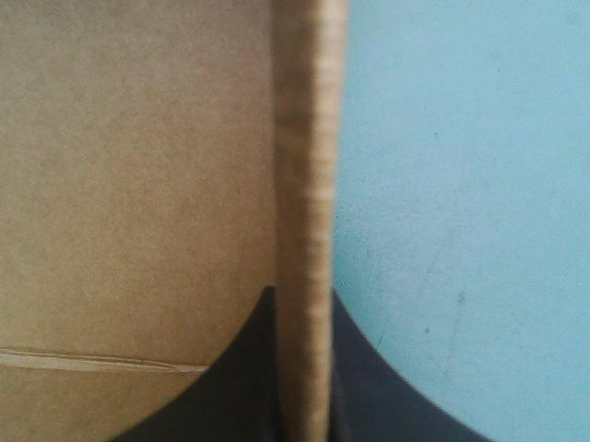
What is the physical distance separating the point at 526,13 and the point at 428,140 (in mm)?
163

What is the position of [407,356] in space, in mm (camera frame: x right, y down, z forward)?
(89, 123, 359)

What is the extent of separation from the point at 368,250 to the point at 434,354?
0.315 ft

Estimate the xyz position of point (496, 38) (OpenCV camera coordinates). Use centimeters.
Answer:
(19.1, -15.3, 43.5)

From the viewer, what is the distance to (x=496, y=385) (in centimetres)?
34.5

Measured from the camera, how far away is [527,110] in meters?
0.41

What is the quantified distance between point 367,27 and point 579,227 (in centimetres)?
26.5

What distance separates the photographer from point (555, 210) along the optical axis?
378mm

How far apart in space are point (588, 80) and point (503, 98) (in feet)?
0.24

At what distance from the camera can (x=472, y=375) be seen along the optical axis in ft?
1.15

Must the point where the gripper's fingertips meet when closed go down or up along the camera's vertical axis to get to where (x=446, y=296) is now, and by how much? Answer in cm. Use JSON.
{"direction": "down", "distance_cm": 4.6}

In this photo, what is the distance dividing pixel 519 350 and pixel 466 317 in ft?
0.14

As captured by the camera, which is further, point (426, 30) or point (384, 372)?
point (426, 30)

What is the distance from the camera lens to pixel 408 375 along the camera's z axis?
355 mm

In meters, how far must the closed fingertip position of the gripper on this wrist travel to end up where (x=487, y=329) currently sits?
0.29

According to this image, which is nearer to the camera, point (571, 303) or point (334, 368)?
point (334, 368)

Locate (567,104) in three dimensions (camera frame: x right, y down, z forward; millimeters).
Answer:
(240, -84, 404)

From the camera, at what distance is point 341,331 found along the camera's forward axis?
10.0cm

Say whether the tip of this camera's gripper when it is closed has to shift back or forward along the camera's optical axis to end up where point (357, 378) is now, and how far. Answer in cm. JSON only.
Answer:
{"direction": "back", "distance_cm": 4.5}

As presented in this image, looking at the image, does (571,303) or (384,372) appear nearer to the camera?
(384,372)

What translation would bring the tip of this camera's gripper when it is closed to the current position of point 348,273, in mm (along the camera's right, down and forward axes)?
(45, 31, 262)

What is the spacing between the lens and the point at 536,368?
0.34 meters

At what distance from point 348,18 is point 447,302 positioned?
0.29 metres

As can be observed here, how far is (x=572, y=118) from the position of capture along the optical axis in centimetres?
39.9

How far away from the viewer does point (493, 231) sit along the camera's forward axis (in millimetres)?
380
